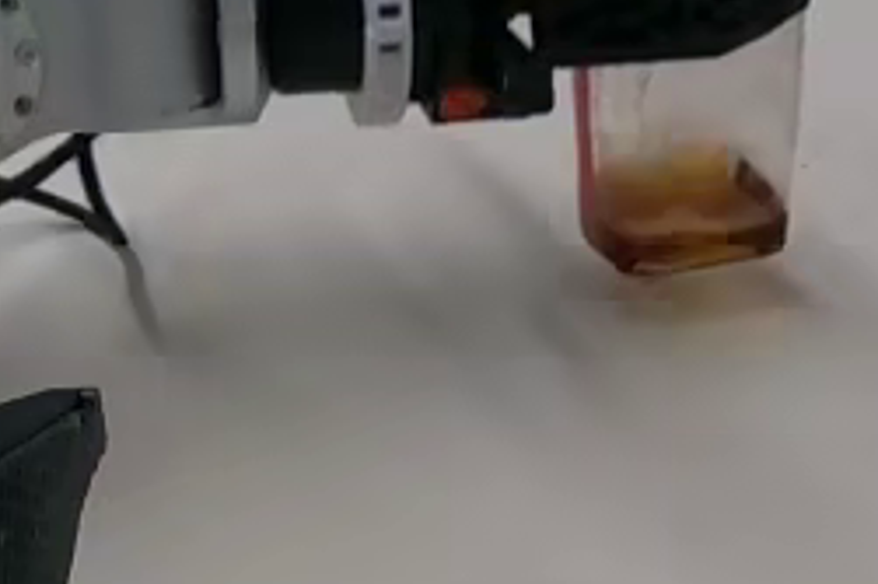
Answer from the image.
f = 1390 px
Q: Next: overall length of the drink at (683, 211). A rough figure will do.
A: roughly 0.06 m
